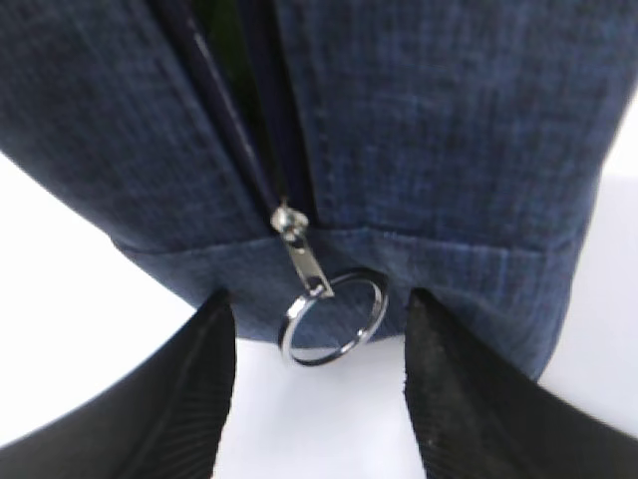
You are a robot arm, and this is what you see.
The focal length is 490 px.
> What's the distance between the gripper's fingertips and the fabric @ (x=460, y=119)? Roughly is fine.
69 millimetres
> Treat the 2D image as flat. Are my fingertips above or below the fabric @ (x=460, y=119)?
below
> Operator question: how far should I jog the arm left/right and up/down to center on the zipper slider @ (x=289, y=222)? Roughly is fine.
left 5 millimetres and up 36 millimetres
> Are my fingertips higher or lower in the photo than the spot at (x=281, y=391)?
higher
